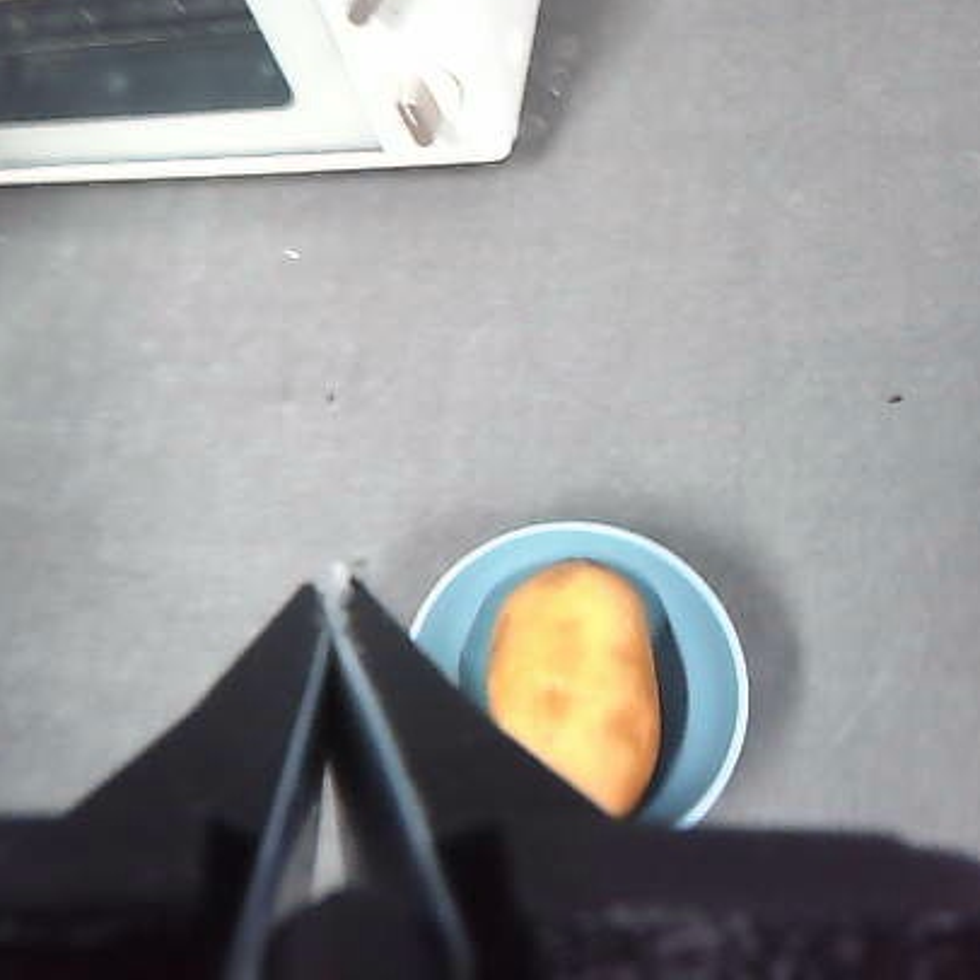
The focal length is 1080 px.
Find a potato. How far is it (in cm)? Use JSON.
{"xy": [570, 665], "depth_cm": 39.0}
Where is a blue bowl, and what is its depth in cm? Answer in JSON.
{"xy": [698, 660], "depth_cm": 40.1}
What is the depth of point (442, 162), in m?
0.542
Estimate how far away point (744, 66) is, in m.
0.546
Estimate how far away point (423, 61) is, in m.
0.480
